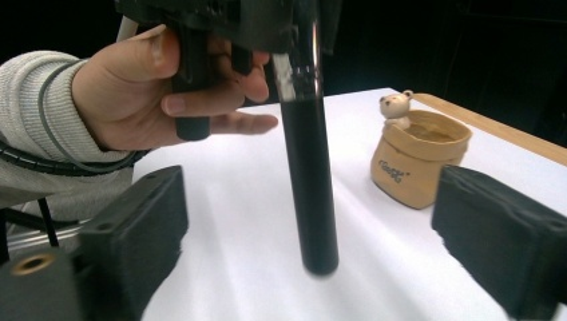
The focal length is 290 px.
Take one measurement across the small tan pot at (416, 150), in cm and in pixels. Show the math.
Real span ≈ 10.1 cm
Edges: (395, 199), (437, 114)
Span in pixels = √((437 − 395)² + (199 − 114)²) = 95 px
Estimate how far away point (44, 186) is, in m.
0.238
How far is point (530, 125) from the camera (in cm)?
125.5
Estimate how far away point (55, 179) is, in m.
0.236
